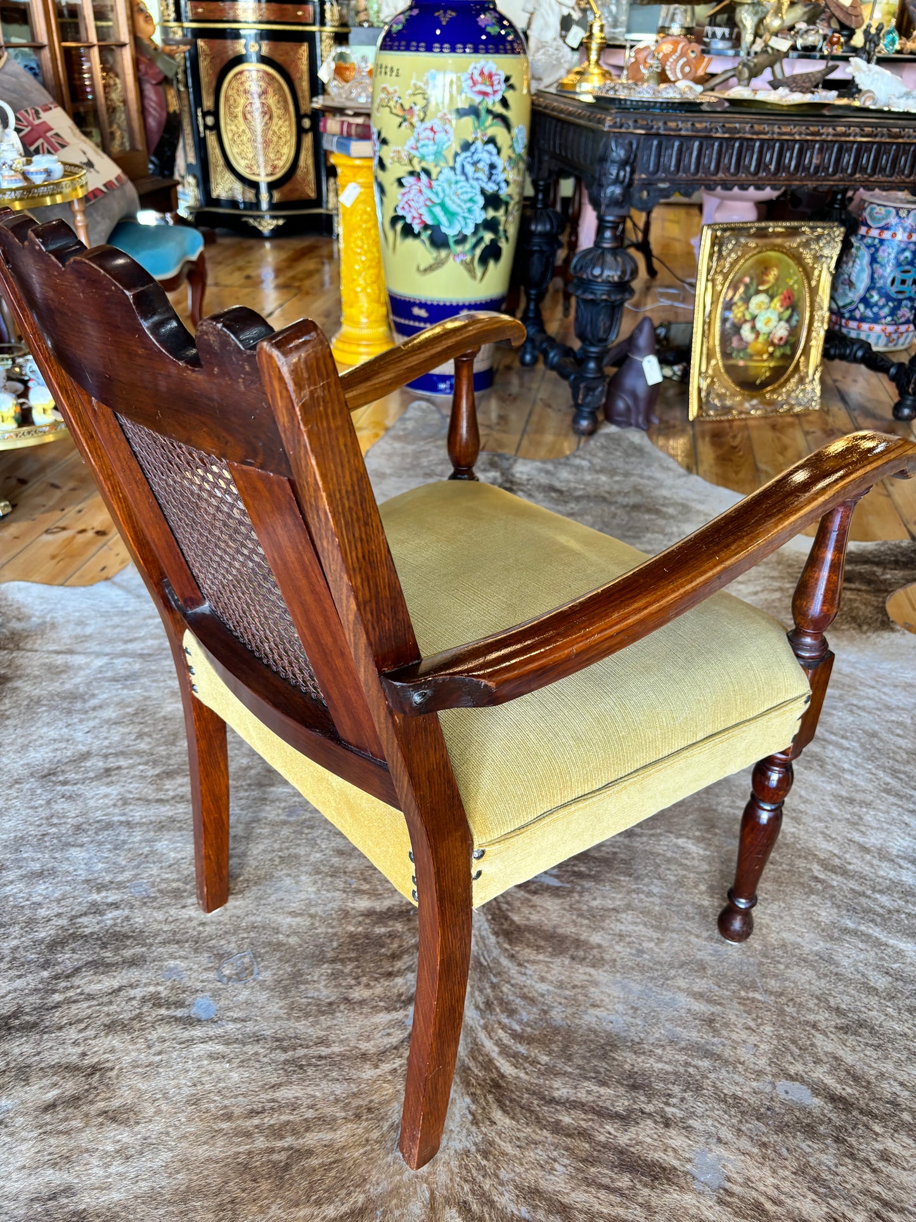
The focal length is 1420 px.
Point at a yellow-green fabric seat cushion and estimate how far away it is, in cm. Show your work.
Pixel: (570, 720)
Edges: (199, 671), (800, 705)
Apparent size = sqrt((800 - 199)^2 + (705 - 671)^2) = 602 px
Real size ≈ 61.2 cm
Distance from the camera = focal length * real size / apparent size = 1420 * 61.2 / 602 = 144.4 cm
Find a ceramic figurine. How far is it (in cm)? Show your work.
Pixel: (670, 60)
Edges: (629, 61), (711, 59)
Apparent size = sqrt((711 - 629)^2 + (61 - 59)^2) = 82 px
Real size ≈ 16.6 cm
Distance from the camera = focal length * real size / apparent size = 1420 * 16.6 / 82 = 287.5 cm
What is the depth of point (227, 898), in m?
1.704
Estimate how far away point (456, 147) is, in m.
2.741
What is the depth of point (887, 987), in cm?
162.9
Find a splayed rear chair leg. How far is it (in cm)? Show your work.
Pixel: (436, 1009)
Edges: (416, 1169), (451, 868)
Apparent size = sqrt((451 - 416)^2 + (1169 - 868)^2) = 303 px
Real size ≈ 29.5 cm
Distance from the camera = focal length * real size / apparent size = 1420 * 29.5 / 303 = 138.3 cm
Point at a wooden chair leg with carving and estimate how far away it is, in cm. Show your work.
Pixel: (781, 765)
Edges: (733, 941), (847, 501)
Apparent size = sqrt((847 - 733)^2 + (941 - 501)^2) = 455 px
Real size ≈ 49.1 cm
Distance from the camera = focal length * real size / apparent size = 1420 * 49.1 / 455 = 153.2 cm
